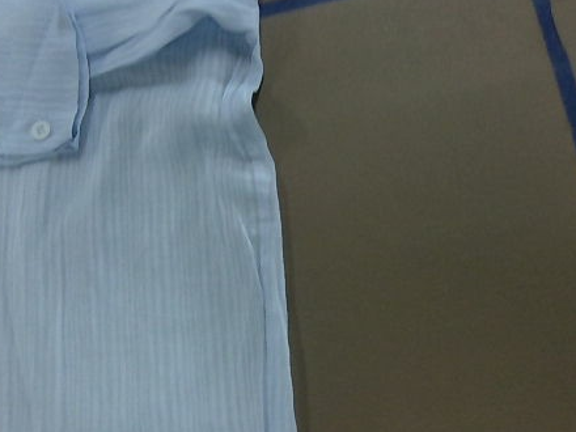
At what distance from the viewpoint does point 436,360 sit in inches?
12.38

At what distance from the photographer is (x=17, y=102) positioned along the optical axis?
1.227 feet

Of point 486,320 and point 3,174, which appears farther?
point 3,174

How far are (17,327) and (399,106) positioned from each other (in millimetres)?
254

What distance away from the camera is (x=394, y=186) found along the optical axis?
0.332 metres

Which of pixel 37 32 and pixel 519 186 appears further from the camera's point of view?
pixel 37 32

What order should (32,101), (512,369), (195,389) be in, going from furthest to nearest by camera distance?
(32,101)
(195,389)
(512,369)

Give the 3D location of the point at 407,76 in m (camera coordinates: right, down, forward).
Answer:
(0.068, -0.080, 0.341)

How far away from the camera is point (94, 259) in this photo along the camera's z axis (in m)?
0.355

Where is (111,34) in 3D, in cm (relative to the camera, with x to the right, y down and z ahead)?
(-10.8, -11.2, 36.9)

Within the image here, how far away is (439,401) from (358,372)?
0.043 meters

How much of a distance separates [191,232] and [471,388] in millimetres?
171

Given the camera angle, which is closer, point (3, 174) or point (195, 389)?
point (195, 389)

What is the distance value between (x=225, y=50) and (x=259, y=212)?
0.327ft

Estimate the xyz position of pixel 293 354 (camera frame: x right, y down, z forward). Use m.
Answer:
(0.003, 0.074, 0.328)

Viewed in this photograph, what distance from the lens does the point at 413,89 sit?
13.34 inches

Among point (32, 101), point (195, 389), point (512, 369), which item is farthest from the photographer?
point (32, 101)

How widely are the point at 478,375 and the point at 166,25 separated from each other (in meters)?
0.258

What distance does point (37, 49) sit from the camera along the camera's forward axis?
37.4 cm

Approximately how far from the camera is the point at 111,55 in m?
0.366

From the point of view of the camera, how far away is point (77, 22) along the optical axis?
14.76 inches

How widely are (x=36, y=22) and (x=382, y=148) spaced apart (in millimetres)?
233

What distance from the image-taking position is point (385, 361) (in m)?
0.319
